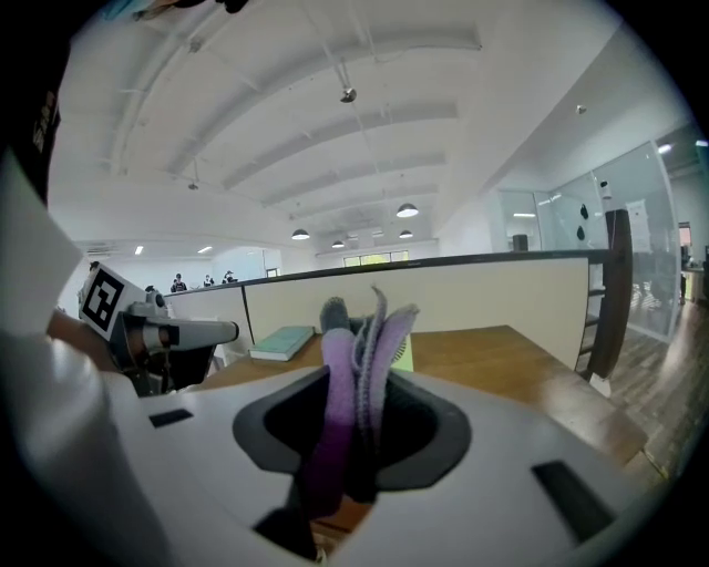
Operator: Need to know if the point at [259, 160] is further from the camera than the point at [244, 287].
a) No
b) Yes
Robot: b) Yes
Operator: Give me the depth of the point at [252, 181].
a) 574.6 centimeters
b) 351.6 centimeters
Robot: b) 351.6 centimeters
Operator: For this image, is the point at [284, 327] less than 43 centimeters away from the camera?
a) Yes
b) No
Robot: b) No
